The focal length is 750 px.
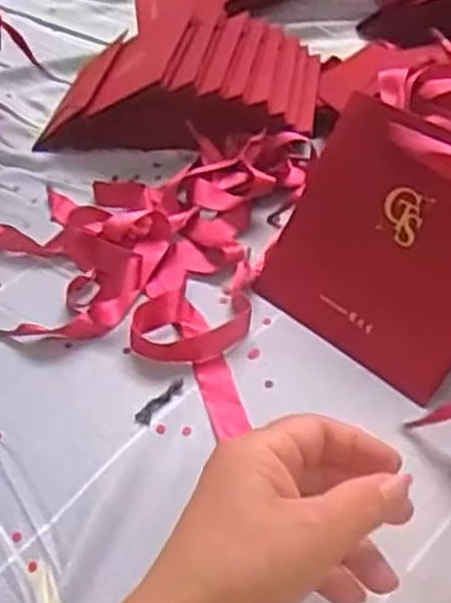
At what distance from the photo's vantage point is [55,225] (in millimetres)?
579

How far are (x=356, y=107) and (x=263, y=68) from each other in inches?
7.84

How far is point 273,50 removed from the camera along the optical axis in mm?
677

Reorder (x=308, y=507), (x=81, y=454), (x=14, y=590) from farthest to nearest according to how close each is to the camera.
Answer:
1. (x=81, y=454)
2. (x=14, y=590)
3. (x=308, y=507)

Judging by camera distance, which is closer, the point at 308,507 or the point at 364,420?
the point at 308,507

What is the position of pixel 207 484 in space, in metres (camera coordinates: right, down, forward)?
(-0.007, 0.072, 0.291)

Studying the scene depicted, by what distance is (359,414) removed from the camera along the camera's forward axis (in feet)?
1.411

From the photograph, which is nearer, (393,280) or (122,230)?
(393,280)

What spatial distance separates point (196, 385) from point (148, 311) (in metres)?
0.064

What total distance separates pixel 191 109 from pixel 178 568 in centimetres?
42.0

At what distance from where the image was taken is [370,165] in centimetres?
46.5

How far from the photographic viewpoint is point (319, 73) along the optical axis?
0.703 metres

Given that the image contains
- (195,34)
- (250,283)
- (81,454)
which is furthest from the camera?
(195,34)

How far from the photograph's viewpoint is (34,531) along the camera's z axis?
0.385 metres

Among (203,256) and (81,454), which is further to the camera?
(203,256)

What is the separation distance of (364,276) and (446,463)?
0.408ft

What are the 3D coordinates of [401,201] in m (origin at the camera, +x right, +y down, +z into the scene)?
(0.103, -0.058, 0.455)

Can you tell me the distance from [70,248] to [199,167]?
12.2 cm

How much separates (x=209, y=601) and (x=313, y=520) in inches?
1.94

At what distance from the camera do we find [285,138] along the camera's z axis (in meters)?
0.592

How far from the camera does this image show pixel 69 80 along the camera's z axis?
0.762 meters

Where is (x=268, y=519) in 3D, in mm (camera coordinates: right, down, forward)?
(16, 79, 268)

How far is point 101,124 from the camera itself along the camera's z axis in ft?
2.022
